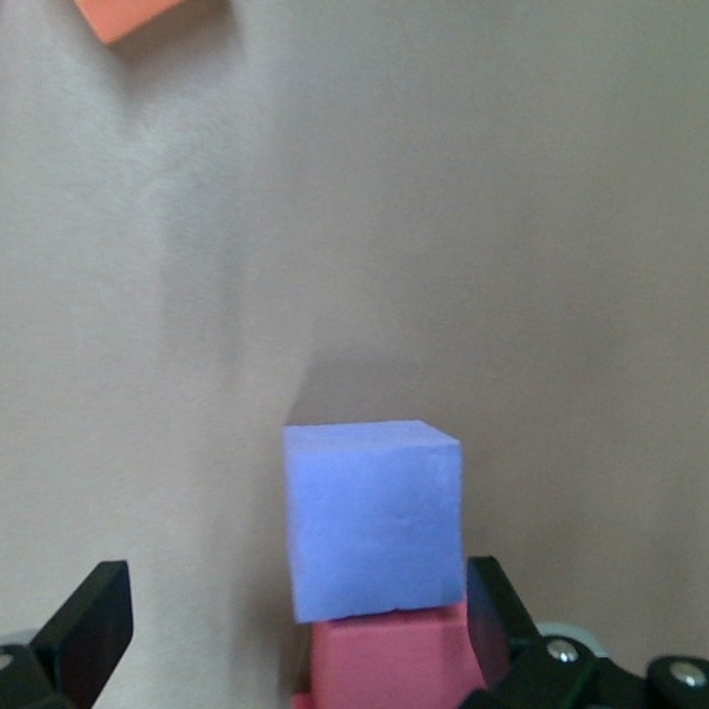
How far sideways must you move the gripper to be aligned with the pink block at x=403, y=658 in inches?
1.4 in right
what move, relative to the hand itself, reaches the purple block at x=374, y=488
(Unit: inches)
0.9 in right, 0.4 in up and 1.4 in forward
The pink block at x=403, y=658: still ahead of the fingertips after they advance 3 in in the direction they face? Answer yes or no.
No
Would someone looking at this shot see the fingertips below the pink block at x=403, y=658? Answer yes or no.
No
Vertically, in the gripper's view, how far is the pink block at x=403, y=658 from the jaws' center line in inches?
1.9 in down
